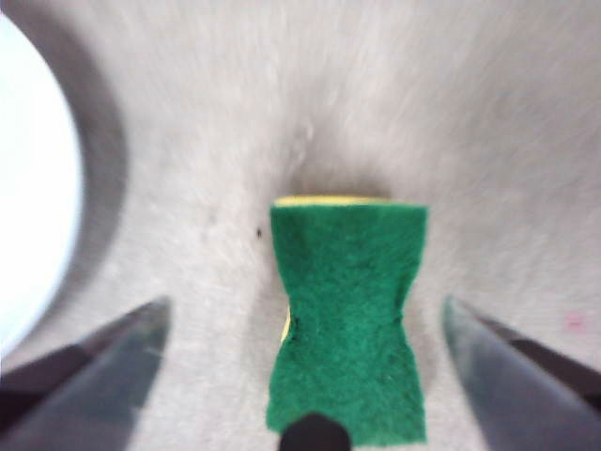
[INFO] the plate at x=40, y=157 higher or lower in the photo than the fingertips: higher
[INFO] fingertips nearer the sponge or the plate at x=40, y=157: the sponge
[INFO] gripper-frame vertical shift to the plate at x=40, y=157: 0.030 m up
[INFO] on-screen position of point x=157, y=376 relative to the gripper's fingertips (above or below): below
